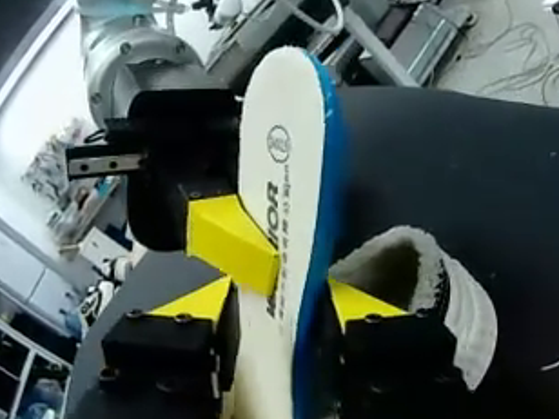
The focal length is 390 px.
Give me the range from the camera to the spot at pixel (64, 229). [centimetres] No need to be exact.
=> 403 centimetres
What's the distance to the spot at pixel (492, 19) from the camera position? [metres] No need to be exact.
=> 1.50 metres
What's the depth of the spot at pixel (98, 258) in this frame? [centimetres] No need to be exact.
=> 349 centimetres
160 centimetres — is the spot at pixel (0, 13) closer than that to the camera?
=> nope
